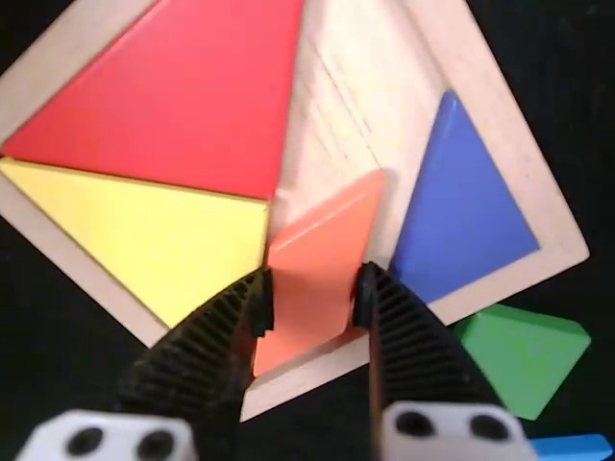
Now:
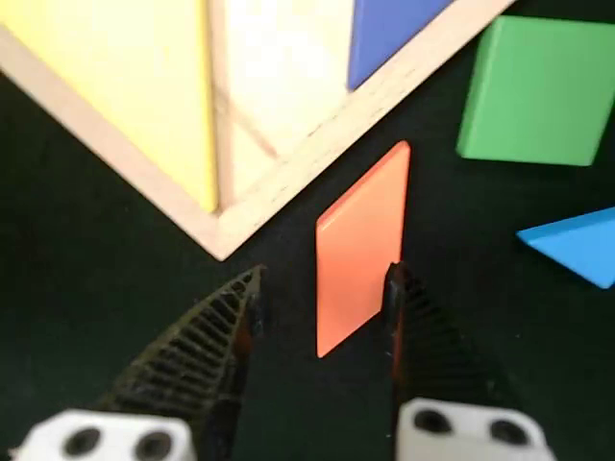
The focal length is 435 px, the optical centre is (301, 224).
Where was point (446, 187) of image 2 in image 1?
hidden
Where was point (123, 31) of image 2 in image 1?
[156, 261]
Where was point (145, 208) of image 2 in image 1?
hidden
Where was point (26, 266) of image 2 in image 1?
[32, 403]
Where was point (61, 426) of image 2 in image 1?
on the gripper
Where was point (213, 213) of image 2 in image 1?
hidden
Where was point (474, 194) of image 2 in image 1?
hidden
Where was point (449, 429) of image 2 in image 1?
on the gripper
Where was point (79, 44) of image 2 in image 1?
[113, 265]
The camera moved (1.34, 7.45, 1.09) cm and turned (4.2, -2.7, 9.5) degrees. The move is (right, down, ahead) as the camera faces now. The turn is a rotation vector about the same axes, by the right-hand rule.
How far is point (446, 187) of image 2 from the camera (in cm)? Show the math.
Same point in image 1: hidden, so can't triangulate
Estimated depth ≈ 13.2 cm
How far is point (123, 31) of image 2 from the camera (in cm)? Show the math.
Same point in image 1: (156, 261)
Lens distortion: small
Without the rotation = (156, 261) rotated by (-4.2, 2.7, -9.5) degrees = (188, 314)
Parallax in y = 314 − 31 = 283 px
Pixels from centre = 314 − 224 = 90 px
Depth = (focal length × move down − pixels from centre × move ahead) ÷ parallax = (435 × 7.45 − 90 × 1.09) ÷ 283 = (3240.75 − 98.1) ÷ 283 = 3142.65 ÷ 283 = 11.1 cm
